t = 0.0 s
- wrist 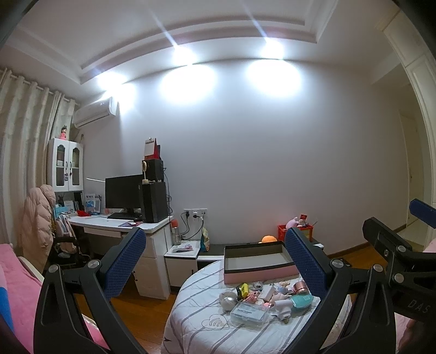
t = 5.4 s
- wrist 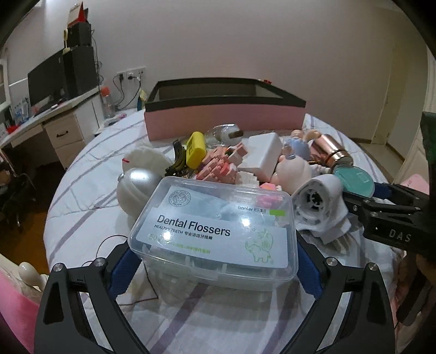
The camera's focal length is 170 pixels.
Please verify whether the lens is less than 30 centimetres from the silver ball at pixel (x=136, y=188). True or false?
true
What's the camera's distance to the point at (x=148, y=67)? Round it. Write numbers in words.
one hundred two centimetres
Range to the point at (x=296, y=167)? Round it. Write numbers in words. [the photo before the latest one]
one hundred sixty-one centimetres
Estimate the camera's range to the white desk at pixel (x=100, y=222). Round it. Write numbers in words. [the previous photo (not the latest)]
one hundred forty centimetres
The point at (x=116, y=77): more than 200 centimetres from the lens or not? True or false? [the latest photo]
false
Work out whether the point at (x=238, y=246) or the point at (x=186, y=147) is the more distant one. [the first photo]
the point at (x=186, y=147)
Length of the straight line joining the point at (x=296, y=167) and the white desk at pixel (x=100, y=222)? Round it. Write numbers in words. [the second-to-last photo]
two hundred eleven centimetres
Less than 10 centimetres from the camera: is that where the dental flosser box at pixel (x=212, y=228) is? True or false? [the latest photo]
true
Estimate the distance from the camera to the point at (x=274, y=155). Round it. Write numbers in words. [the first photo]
one hundred sixty-four centimetres
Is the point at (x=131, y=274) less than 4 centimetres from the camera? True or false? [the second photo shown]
false
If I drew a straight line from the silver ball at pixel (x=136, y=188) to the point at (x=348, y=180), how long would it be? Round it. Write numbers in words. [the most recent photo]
twenty centimetres
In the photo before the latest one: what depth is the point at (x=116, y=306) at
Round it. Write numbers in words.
ninety-seven centimetres
